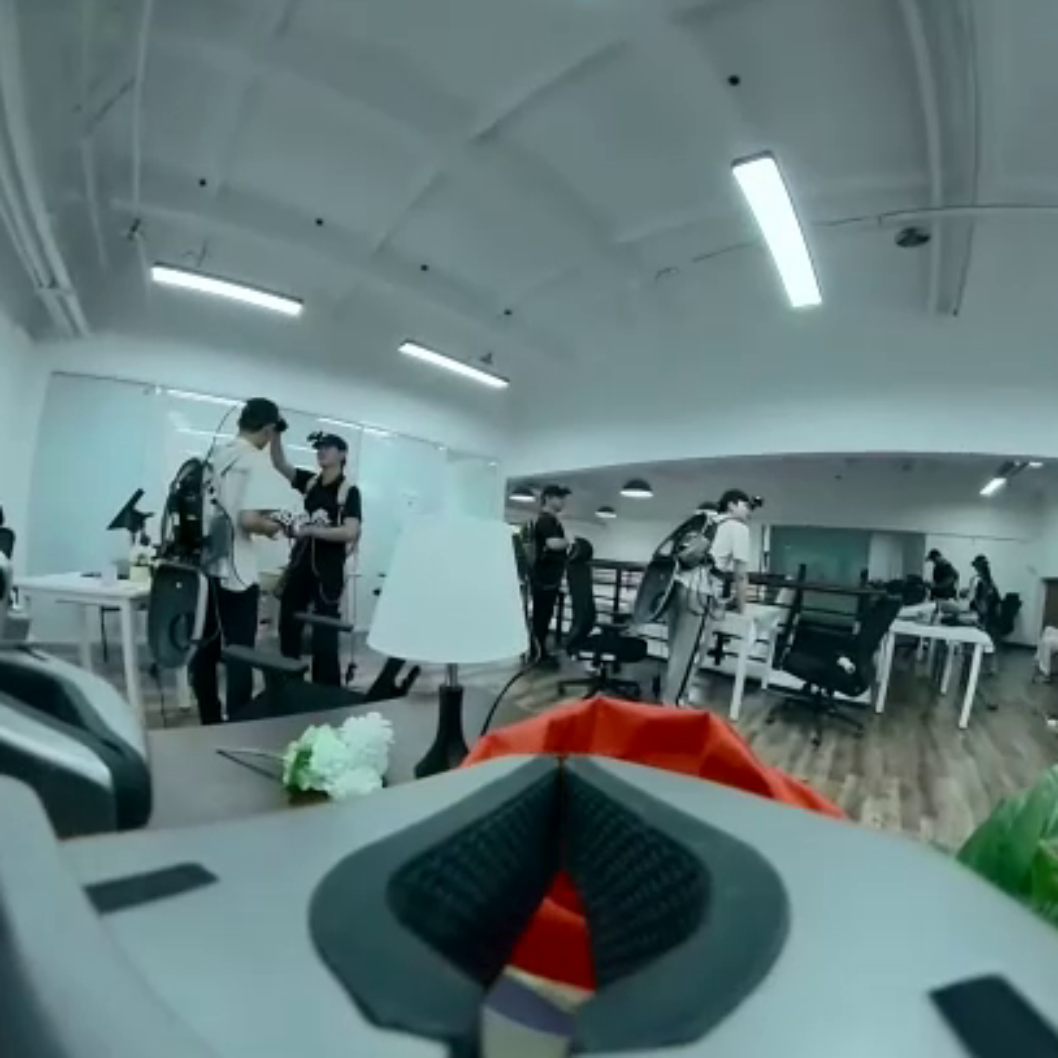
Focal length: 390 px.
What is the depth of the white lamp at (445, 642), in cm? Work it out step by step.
Real span ≈ 17.4 cm
Endpoints: (385, 652), (526, 630)
Apparent span = √((526 - 385)² + (652 - 630)²) = 143 px
Distance from the camera = focal length × real span / apparent span = 390 × 17.4 / 143 = 47.5 cm
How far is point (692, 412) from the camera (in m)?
3.856
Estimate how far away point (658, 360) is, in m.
3.978
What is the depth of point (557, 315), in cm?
391.6
